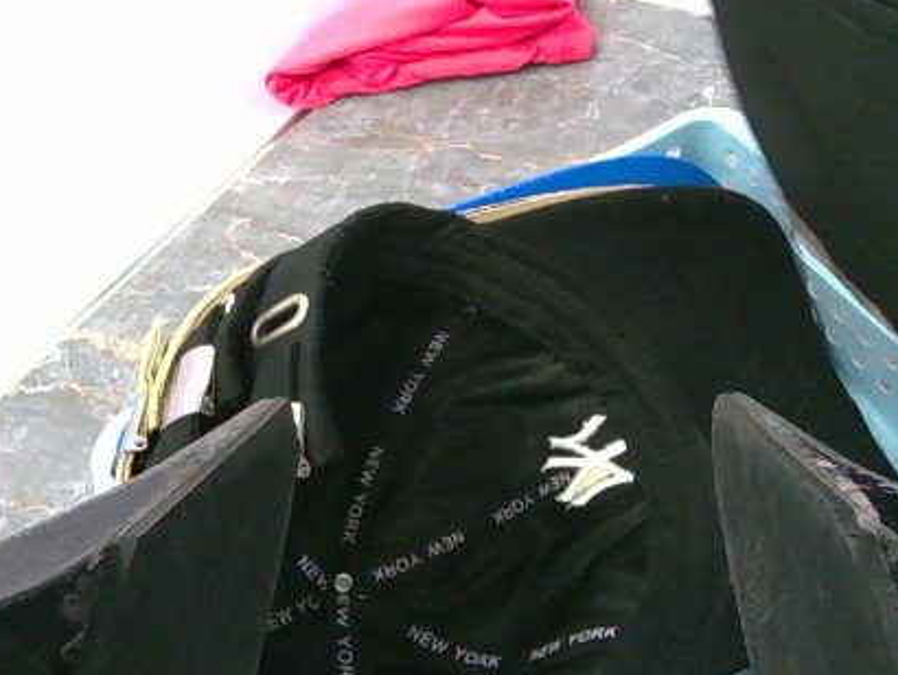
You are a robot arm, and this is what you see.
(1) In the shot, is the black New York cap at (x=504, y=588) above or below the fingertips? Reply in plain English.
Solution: The black New York cap at (x=504, y=588) appears below the fingertips in the shot.
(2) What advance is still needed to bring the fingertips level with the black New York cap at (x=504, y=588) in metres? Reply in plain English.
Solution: The black New York cap at (x=504, y=588) is 0.042 meters ahead.
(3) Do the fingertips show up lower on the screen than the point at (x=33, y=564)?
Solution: No.
